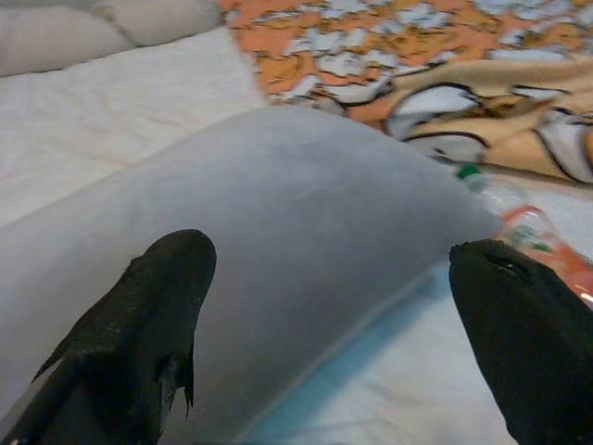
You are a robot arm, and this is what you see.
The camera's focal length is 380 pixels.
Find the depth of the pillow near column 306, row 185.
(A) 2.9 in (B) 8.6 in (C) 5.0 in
B
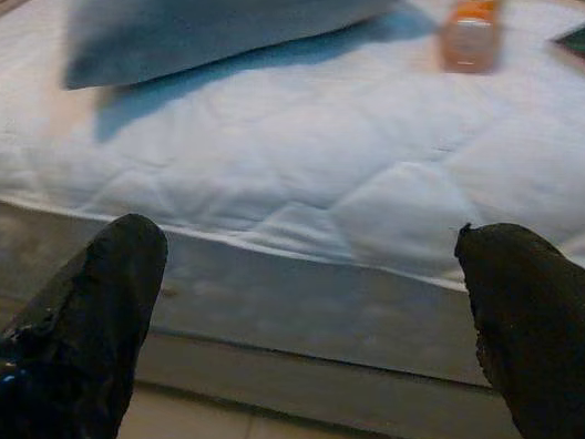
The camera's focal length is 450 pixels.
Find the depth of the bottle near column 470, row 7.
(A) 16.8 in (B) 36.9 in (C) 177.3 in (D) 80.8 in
A
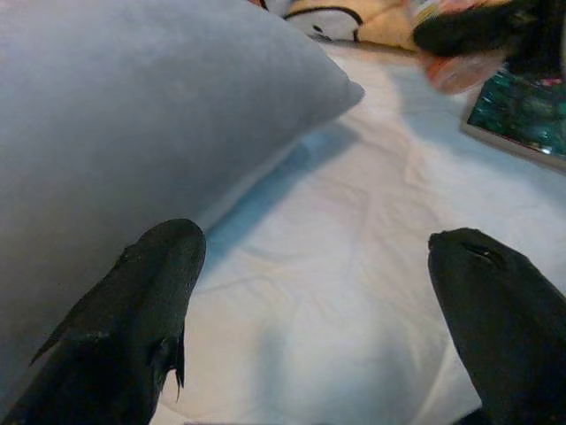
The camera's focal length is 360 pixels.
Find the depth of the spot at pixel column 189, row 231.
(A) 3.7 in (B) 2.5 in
A
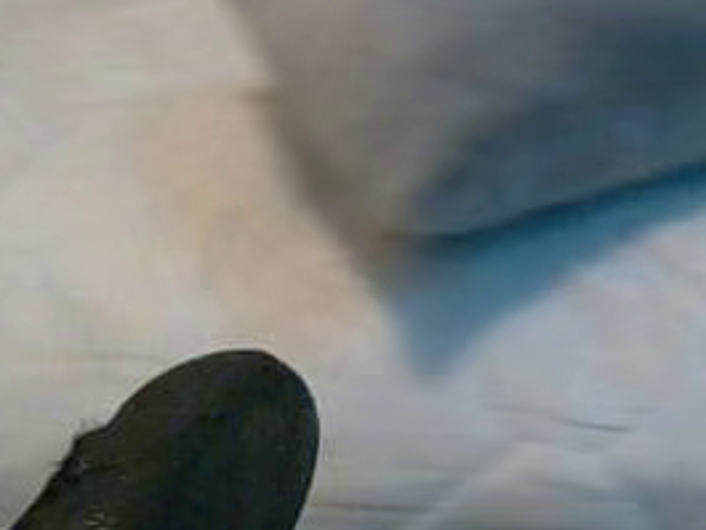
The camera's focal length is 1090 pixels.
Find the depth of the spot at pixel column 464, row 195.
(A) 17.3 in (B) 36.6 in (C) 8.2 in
A
